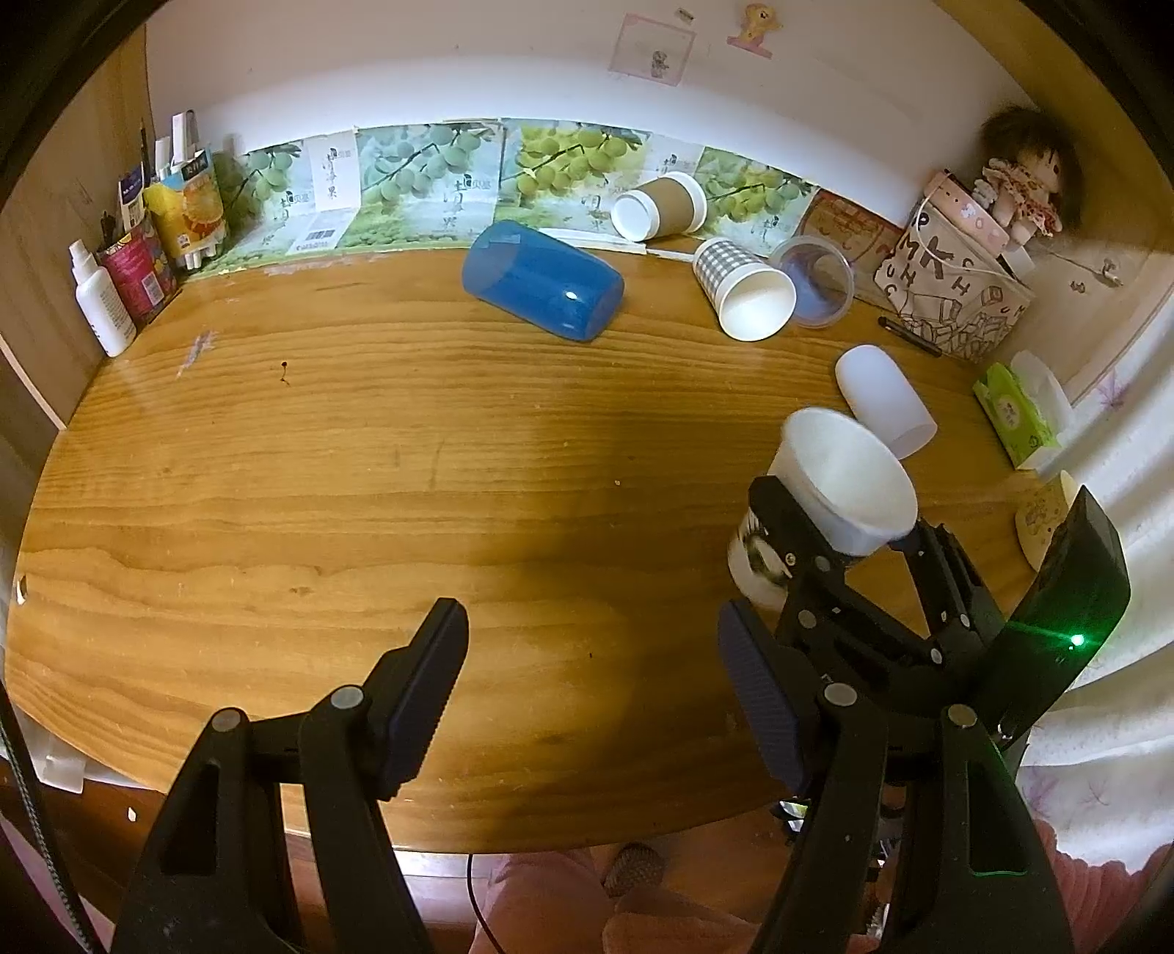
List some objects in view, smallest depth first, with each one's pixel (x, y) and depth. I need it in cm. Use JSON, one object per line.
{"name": "blue plastic cup", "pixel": [566, 290], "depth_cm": 27.6}
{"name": "white plastic cup", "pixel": [878, 394], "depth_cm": 29.5}
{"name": "checkered paper cup", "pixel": [752, 299], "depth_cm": 33.3}
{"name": "clear plastic cup", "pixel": [822, 277], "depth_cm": 36.6}
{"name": "brown paper cup", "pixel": [674, 202], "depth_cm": 36.9}

